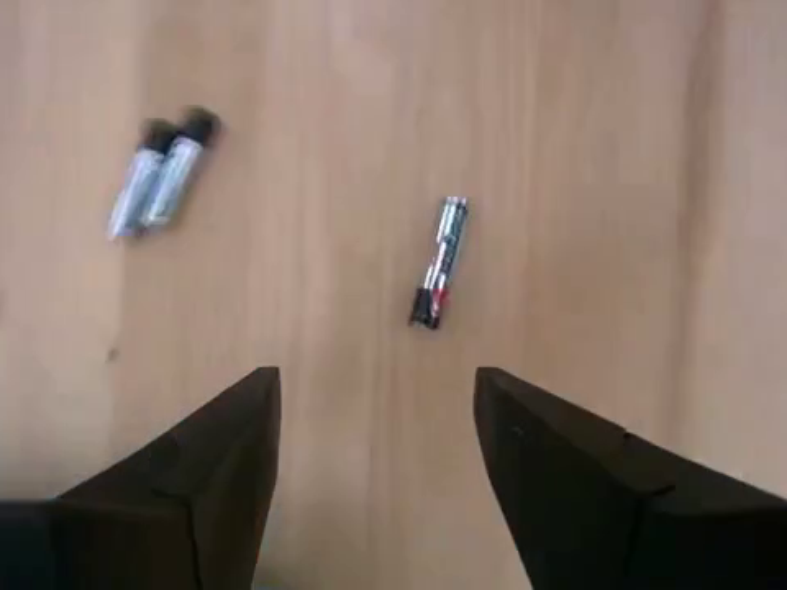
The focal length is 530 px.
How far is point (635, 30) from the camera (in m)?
0.173
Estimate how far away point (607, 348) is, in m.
0.172
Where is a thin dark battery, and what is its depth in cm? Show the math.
Location: (436, 264)
Endpoints: (423, 325), (457, 197)
Size in pixels = √((457 - 423)² + (325 - 197)²) = 132 px
True size ≈ 4.4 cm
Distance = focal length × true size / size in pixels = 530 × 4.4 / 132 = 17.7 cm
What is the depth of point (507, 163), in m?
0.178
